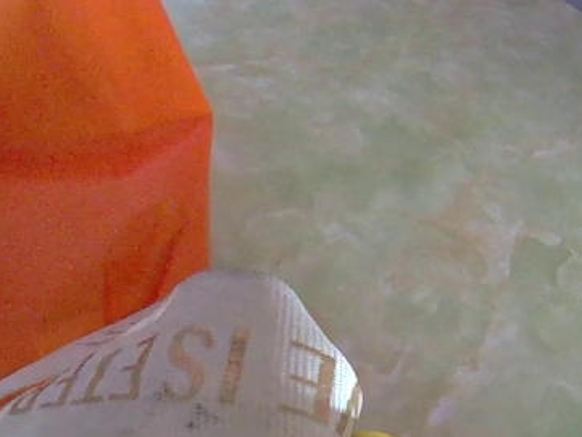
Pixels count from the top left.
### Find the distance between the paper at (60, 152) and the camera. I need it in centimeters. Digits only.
21.8

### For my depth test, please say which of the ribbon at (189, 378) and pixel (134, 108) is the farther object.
pixel (134, 108)

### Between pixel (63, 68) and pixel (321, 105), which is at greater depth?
pixel (321, 105)

